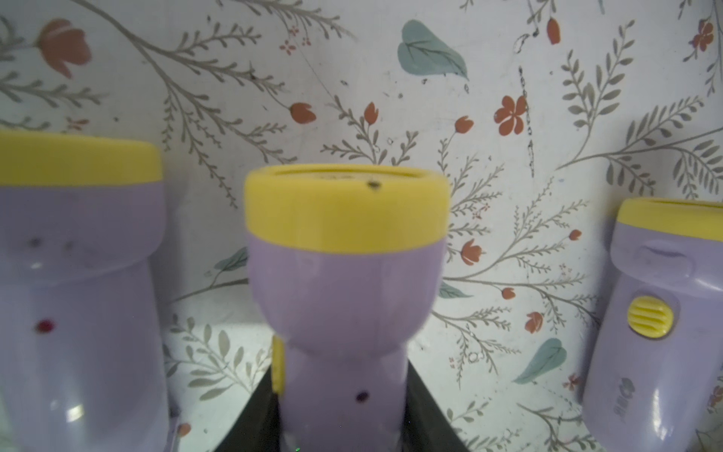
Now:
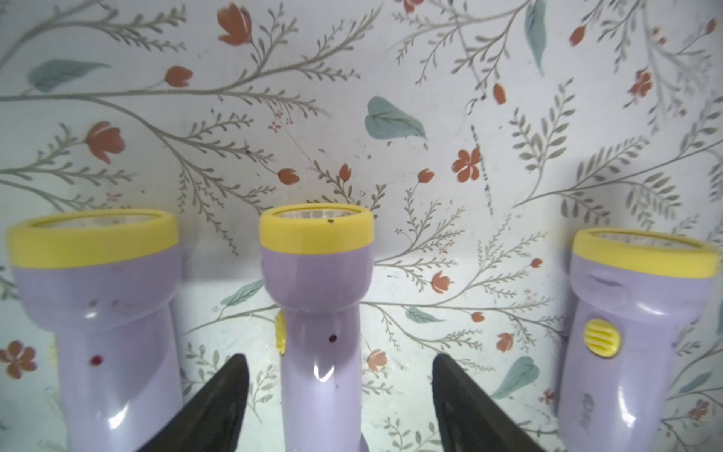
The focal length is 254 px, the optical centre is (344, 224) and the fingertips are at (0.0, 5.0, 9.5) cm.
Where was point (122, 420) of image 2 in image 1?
[83, 411]
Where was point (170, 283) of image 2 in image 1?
[150, 235]
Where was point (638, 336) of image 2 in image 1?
[694, 315]
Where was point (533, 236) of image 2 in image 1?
[574, 204]
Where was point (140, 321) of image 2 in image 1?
[107, 277]
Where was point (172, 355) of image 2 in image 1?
[153, 326]
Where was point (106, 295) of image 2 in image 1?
[56, 233]
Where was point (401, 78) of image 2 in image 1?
[444, 1]
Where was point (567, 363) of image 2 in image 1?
[597, 347]
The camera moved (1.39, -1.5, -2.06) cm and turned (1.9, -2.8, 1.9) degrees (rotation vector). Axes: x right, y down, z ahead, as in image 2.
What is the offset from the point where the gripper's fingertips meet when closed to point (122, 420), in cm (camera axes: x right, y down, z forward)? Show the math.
Same point in image 1: (83, 411)
Lens distortion: small
Without the rotation = (83, 411) rotated by (-1.9, 2.8, -1.9) degrees = (107, 423)
Disparity in x = 107 − 122 = -15 px
Pixels from centre = 107 − 344 = -237 px
Depth = (focal length × move right − pixels from centre × move ahead) ÷ disparity = (254 × 1.39 − (-237) × (-2.06)) ÷ (-15) = (353.06 − 488.22) ÷ (-15) = -135.16 ÷ (-15) = 9.0 cm
Right of the camera ≈ -7.9 cm
Down from the camera ≈ 6.6 cm
Offset = (right, down, depth) − fingertips = (-7.9, 6.6, 9.0) − (0.0, 5.0, 9.5) = (-7.9, 1.6, -0.5) cm
Would the fingertips close on that exact spot? no
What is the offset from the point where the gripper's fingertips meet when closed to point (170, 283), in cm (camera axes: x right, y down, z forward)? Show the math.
Same point in image 1: (150, 235)
Lens distortion: small
Without the rotation = (150, 235) rotated by (-1.9, 2.8, -1.9) degrees = (169, 249)
Disparity in y = 249 − 283 = -34 px
Pixels from centre = 249 − 224 = 25 px
Depth = (focal length × move down − pixels from centre × move ahead) ÷ disparity = (254 × (-1.5) − 25 × (-2.06)) ÷ (-34) = (-381 − (-51.5)) ÷ (-34) = -329.5 ÷ (-34) = 9.7 cm
Right of the camera ≈ -6.6 cm
Down from the camera ≈ 2.1 cm
Offset = (right, down, depth) − fingertips = (-6.6, 2.1, 9.7) − (0.0, 5.0, 9.5) = (-6.6, -2.9, 0.2) cm
Would the fingertips close on that exact spot? no
